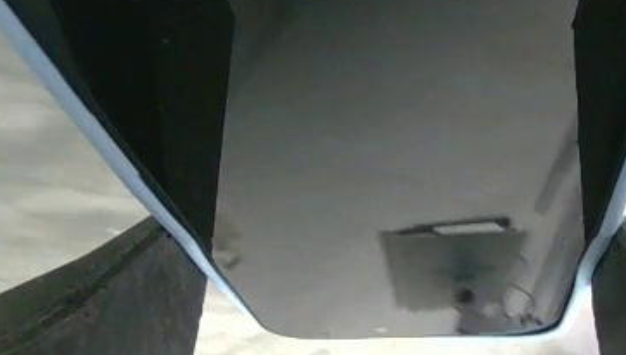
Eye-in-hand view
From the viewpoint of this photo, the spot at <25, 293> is 104 millimeters away.
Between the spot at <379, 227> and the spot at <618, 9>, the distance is 63 millimeters.
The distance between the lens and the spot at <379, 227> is 126 millimeters.
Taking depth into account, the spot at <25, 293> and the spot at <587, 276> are 95 millimeters apart.
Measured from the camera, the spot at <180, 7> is 82 millimeters away.
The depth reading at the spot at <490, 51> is 82 millimeters.
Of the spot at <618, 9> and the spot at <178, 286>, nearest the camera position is the spot at <618, 9>.
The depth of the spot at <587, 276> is 137 millimeters.
